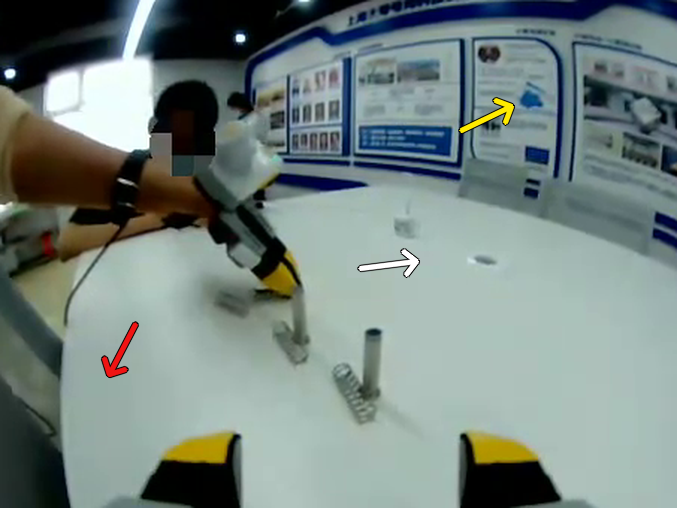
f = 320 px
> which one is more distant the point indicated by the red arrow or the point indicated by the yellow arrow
The point indicated by the yellow arrow
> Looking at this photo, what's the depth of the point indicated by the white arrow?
47.2 centimetres
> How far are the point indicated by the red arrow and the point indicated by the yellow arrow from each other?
237.5 centimetres
